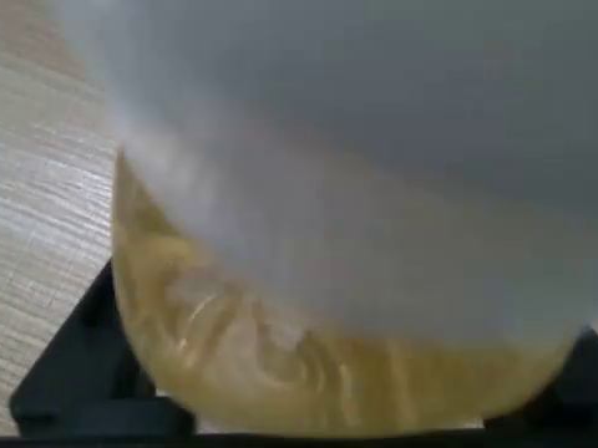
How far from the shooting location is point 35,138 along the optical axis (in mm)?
198

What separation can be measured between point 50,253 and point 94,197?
0.033 metres

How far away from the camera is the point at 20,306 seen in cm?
16.9

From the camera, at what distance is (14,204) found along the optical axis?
0.185 m

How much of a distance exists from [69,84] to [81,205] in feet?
0.247

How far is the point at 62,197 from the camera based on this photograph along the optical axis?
0.188 meters

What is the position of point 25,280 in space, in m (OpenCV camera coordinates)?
(-0.124, 0.026, 0.173)

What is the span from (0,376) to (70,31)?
0.188 meters

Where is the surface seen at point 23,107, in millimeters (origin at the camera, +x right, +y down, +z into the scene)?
(-148, -63, 204)

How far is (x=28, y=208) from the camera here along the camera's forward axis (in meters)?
0.185

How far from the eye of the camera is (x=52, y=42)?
221 mm

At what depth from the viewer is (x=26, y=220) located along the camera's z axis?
18.2 centimetres

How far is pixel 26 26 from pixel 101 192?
12.4 cm

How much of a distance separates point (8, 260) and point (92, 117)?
3.26 inches

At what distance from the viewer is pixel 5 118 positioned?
7.89 inches

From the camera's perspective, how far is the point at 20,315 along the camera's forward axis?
0.551 feet

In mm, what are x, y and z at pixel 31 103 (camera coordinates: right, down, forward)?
(-144, -65, 205)
